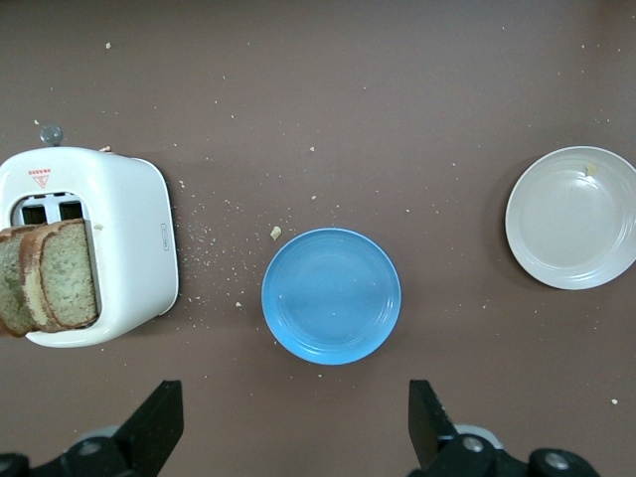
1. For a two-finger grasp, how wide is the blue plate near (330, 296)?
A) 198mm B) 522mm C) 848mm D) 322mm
A
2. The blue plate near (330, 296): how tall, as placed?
19mm
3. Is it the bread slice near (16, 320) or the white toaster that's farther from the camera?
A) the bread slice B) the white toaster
B
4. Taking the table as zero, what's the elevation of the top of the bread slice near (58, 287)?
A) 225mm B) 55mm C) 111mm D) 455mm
A
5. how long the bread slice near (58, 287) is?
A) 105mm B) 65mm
A
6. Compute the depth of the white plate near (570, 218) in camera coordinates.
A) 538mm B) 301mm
A
